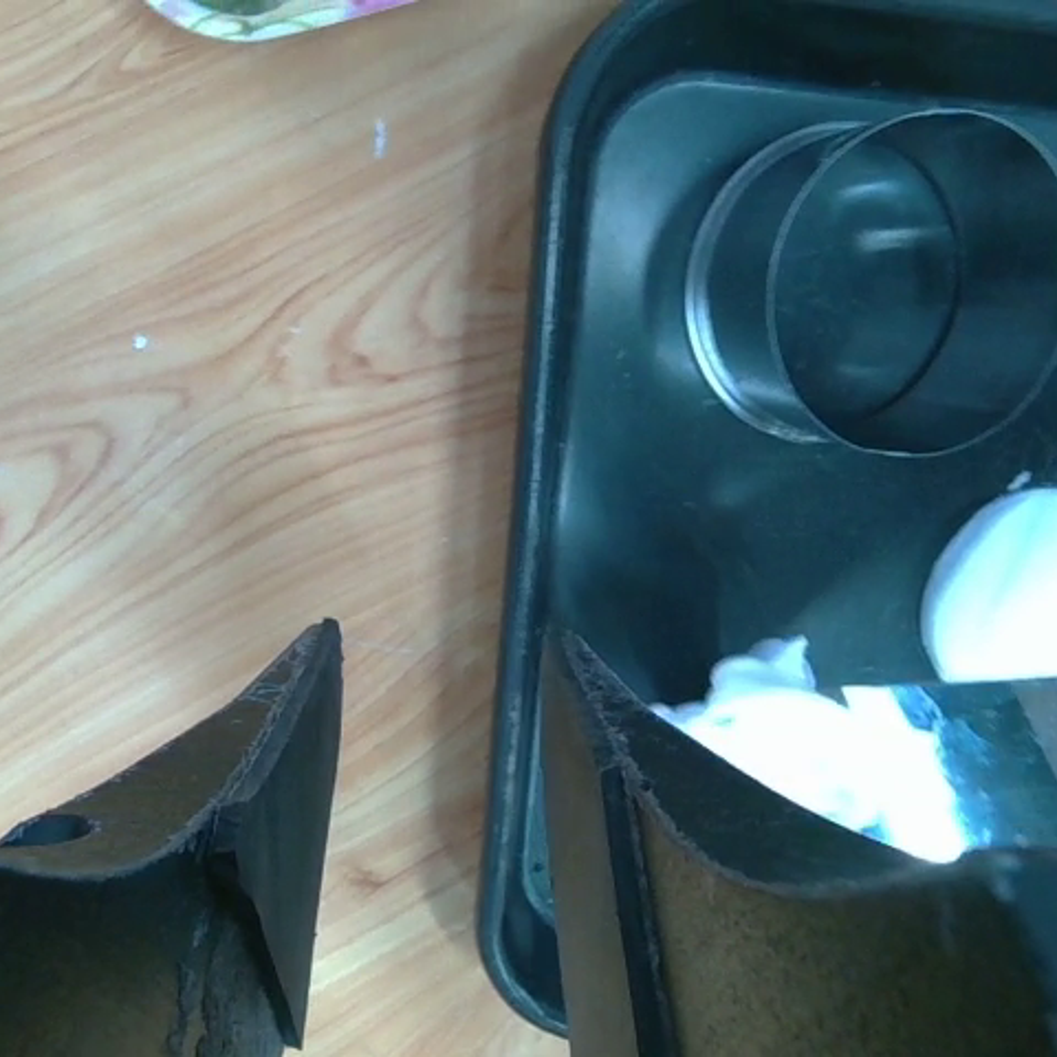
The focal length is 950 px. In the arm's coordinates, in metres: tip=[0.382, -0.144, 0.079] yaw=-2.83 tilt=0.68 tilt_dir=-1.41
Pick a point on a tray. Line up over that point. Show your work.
Tray: pixel (707, 538)
Going straight down, the gripper lands at: (401, 544)
Gap right in the picture ≈ 0.074 m
Gap up in the picture ≈ 0.000 m
Picture right, in the arm's axes = (cos(yaw), sin(yaw)) = (cos(-2.83), sin(-2.83)) = (-0.952, -0.307)
Picture up, in the arm's axes = (-sin(yaw), cos(yaw)) = (0.307, -0.952)
Move = gap right × picture right + gap up × picture up = 0.074 × (-0.952, -0.307) + 0.000 × (0.307, -0.952) = (-0.070, -0.023) m
New position = tip + move = (0.382, -0.144) + (-0.070, -0.023) = (0.312, -0.167) m
Length of the move = √((-0.070)² + (-0.023)²) = 0.074 m
Lined up before the move (within 0.02 m)? 0.074 ≥ 0.02, so no
